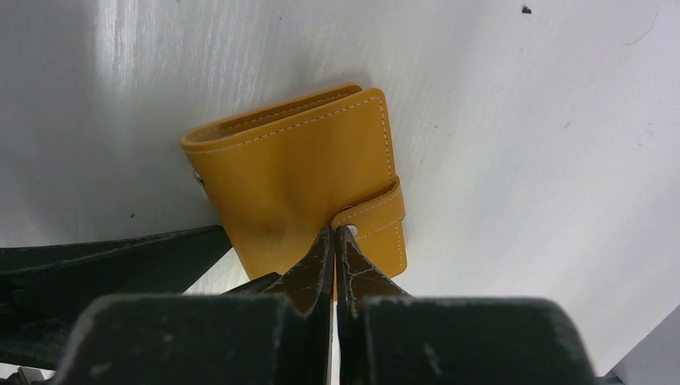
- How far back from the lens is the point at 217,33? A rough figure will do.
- The depth is 5 in.
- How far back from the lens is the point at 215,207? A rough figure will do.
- The depth is 6 in.
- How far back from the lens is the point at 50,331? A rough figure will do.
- The depth is 5 in.
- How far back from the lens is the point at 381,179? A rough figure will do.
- The depth is 6 in.
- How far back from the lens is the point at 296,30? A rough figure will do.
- The depth is 5 in.
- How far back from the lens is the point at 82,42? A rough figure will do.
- The depth is 4 in.
